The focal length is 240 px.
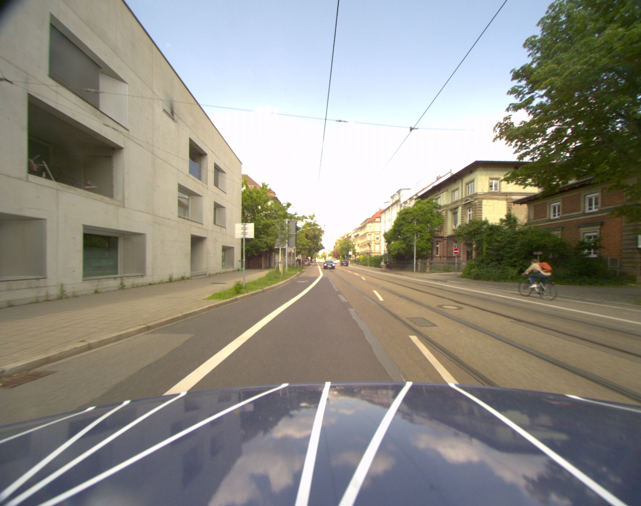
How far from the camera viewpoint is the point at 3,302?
23.1ft

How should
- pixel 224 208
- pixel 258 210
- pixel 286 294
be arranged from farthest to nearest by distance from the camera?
pixel 258 210 → pixel 224 208 → pixel 286 294

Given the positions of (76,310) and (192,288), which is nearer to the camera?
(76,310)

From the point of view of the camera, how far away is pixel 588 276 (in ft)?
48.0

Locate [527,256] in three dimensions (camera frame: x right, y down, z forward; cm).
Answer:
(1466, 23, 1647)

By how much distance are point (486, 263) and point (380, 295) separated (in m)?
13.7

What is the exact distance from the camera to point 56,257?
8486 millimetres

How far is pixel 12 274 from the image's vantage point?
24.7 ft

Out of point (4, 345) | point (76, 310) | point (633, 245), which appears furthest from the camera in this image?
point (633, 245)

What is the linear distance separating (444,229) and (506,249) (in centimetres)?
1806

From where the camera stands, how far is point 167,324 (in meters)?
6.40

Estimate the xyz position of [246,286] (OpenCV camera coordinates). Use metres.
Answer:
(-3.89, 1.78, 12.80)

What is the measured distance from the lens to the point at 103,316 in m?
6.81

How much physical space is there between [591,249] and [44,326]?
83.8 feet

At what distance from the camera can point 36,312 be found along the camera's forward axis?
7163 mm

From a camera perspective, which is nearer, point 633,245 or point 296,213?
point 633,245

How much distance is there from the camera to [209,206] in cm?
1985

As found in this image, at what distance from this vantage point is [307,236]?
5182 cm

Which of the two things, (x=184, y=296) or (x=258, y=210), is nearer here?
(x=184, y=296)

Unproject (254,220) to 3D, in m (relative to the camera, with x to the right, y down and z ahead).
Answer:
(-8.86, -4.34, 32.86)

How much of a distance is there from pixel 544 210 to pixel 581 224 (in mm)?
3376

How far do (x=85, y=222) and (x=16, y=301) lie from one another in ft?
11.1

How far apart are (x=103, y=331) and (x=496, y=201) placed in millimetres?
35021
